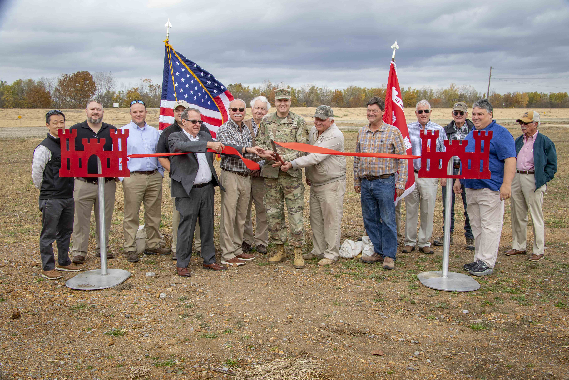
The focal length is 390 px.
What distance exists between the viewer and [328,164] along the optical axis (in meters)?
5.85

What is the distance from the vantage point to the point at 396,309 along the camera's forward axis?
456 centimetres

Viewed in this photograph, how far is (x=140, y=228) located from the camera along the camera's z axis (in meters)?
6.79

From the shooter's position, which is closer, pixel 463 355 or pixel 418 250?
pixel 463 355

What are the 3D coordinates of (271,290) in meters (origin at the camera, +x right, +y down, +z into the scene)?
(-0.17, 1.32, 5.16)

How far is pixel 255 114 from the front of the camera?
6461mm

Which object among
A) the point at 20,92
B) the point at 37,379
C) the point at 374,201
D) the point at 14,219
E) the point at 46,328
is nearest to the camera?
the point at 37,379

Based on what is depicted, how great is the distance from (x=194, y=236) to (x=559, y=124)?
149 ft

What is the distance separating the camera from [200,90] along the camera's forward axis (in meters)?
7.81

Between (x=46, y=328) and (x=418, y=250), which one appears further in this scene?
(x=418, y=250)

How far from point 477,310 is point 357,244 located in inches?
89.9

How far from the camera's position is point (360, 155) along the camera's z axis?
570 centimetres

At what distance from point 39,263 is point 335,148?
4.81m

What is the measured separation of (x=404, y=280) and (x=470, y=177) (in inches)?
64.1

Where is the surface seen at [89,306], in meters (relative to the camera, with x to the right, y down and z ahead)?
(-2.27, 1.35, 4.60)

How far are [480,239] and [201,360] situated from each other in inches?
164

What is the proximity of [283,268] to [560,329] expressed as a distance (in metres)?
3.44

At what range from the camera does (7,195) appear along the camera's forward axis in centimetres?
1079

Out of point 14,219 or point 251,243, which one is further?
point 14,219

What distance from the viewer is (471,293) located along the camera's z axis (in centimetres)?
496

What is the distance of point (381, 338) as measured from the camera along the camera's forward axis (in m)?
3.93

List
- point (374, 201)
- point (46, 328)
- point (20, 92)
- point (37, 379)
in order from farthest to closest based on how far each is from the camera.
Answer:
1. point (20, 92)
2. point (374, 201)
3. point (46, 328)
4. point (37, 379)

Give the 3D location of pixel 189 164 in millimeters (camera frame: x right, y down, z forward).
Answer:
(-1311, -360, 5465)
